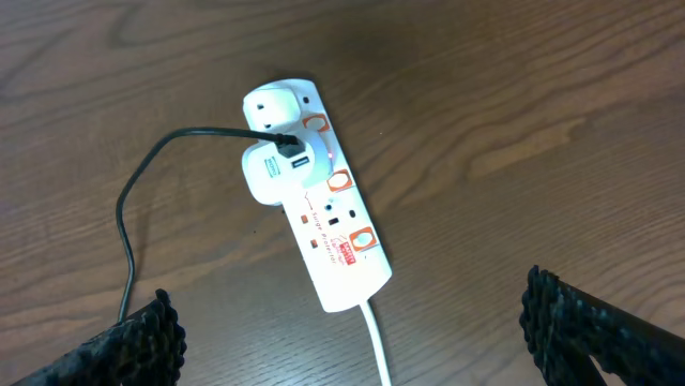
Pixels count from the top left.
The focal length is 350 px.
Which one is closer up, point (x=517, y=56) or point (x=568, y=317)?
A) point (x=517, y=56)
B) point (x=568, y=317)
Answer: B) point (x=568, y=317)
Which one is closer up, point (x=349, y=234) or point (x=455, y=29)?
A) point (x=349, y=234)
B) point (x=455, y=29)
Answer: A) point (x=349, y=234)
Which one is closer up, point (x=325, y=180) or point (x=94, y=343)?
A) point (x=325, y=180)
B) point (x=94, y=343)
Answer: B) point (x=94, y=343)
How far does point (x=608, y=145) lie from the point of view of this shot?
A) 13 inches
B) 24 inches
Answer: A) 13 inches
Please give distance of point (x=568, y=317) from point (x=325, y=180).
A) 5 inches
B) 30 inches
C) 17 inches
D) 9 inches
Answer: D) 9 inches
